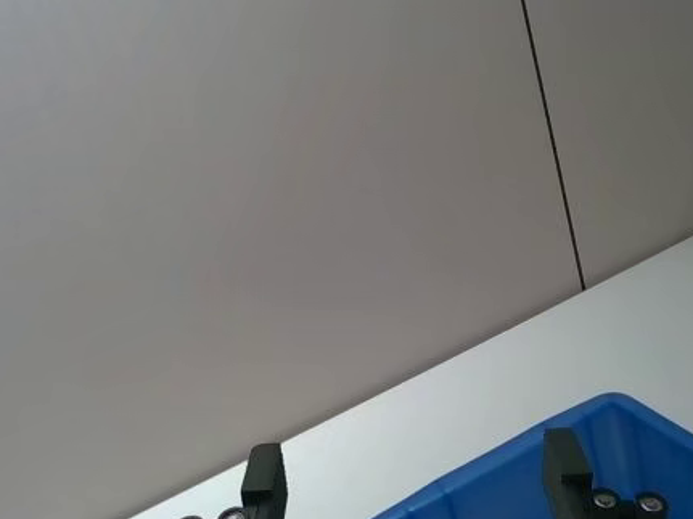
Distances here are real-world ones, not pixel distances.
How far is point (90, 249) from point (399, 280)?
0.885 feet

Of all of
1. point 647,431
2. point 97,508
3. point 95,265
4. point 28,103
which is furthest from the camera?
point 97,508

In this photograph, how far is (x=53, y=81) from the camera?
18.60 inches

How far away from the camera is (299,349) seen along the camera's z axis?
0.580 metres

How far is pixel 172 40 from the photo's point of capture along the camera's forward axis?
0.493 metres

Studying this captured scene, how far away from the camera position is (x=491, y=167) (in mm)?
611

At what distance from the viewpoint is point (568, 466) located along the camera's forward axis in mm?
165

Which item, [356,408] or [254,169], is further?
[356,408]

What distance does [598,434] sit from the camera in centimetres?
37.6

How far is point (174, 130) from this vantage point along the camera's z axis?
0.507 m

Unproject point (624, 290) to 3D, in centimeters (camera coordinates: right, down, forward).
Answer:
(28.4, 3.1, 63.3)

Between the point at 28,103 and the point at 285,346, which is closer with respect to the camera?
the point at 28,103

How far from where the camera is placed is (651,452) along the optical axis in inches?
13.91

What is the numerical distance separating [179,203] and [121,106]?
85 mm

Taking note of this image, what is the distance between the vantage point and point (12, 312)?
49.1 cm

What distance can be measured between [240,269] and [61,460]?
0.209 m

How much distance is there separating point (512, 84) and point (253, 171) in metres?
0.264

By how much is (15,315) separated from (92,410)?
0.321 ft

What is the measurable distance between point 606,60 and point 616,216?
6.54 inches

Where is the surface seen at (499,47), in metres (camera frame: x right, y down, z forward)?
(0.144, -0.200, 0.586)

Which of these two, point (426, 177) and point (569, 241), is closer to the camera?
point (426, 177)

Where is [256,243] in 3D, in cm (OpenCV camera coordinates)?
(-7.6, -1.4, 54.7)

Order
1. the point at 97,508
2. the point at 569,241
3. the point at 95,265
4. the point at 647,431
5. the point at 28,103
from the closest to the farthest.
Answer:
the point at 647,431
the point at 28,103
the point at 95,265
the point at 97,508
the point at 569,241
